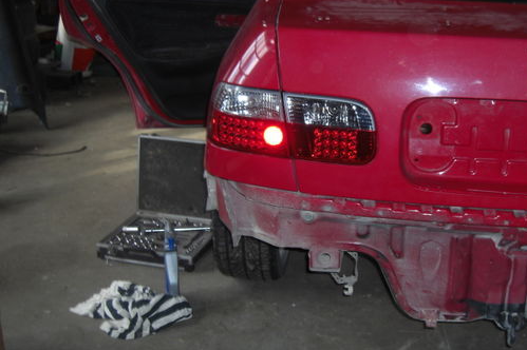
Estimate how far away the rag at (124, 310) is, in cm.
236.2
